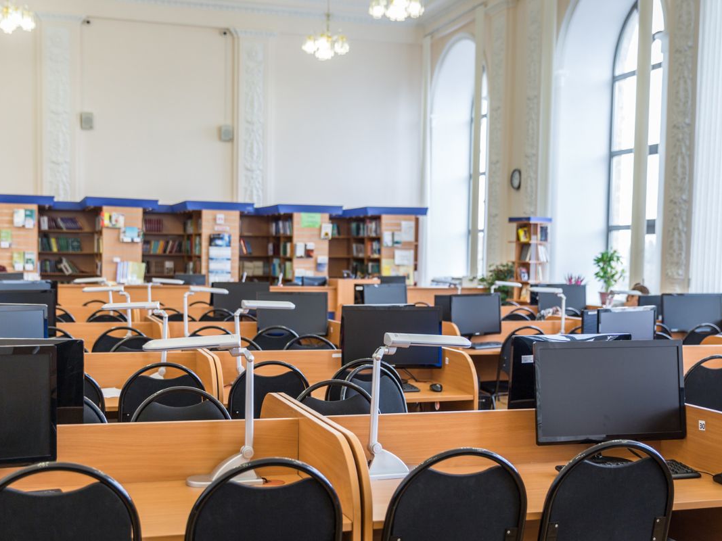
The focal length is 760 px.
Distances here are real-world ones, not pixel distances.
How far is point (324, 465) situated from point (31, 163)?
40.6ft

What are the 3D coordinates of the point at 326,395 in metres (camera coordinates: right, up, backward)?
(-0.17, -0.60, -3.66)

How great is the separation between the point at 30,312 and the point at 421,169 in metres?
12.1

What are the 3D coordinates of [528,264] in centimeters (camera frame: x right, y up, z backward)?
(241, 9, -1100)

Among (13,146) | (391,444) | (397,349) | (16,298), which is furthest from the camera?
(13,146)

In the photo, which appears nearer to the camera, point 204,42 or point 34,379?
point 34,379

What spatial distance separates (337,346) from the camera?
6244 millimetres

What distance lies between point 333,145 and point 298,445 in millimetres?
12638

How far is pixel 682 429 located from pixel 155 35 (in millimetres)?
12969

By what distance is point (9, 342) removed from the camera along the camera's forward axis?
2.47 m

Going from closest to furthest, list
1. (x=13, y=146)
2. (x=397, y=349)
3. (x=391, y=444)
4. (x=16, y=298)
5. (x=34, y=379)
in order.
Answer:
(x=34, y=379)
(x=391, y=444)
(x=397, y=349)
(x=16, y=298)
(x=13, y=146)

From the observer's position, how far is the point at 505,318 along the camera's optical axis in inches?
305

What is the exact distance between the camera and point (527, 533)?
2.63m

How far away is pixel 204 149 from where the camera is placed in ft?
46.4

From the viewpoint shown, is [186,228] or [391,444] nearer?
[391,444]

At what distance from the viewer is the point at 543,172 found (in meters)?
11.3

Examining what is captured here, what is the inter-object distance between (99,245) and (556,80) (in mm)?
7815

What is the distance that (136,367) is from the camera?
4.43 metres

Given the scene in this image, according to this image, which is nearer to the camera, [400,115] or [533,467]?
[533,467]

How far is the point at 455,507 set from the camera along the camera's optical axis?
7.08ft

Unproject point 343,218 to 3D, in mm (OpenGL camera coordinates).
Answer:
(-338, 994, -14606)

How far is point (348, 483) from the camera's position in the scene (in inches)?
87.1

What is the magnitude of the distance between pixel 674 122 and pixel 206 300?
18.6ft
